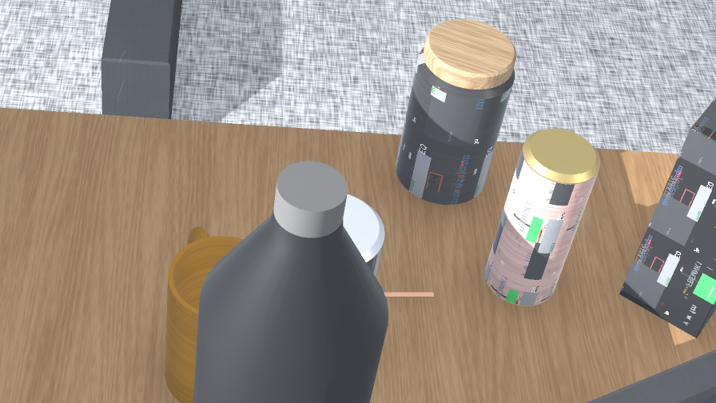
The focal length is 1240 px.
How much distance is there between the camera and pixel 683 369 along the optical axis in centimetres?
22.2

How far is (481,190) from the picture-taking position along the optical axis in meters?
0.974

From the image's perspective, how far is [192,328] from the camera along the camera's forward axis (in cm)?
74.6

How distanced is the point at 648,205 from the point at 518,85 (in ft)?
5.028

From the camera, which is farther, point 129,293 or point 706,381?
point 129,293

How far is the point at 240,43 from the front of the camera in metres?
2.488

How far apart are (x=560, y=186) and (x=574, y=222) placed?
4.3cm

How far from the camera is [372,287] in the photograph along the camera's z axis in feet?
1.844

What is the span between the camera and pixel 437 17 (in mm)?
2636

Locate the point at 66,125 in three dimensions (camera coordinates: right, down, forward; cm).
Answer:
(-23.0, -6.0, 97.5)

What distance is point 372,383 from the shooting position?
0.589m

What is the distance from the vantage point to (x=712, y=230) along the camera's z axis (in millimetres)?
841

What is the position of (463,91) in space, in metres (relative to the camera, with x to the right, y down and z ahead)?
(0.076, -0.078, 0.883)

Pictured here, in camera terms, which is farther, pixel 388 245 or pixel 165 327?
pixel 388 245

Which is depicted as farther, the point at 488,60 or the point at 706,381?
the point at 488,60

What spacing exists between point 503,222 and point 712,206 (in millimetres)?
142

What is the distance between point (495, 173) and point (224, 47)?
1.546 metres
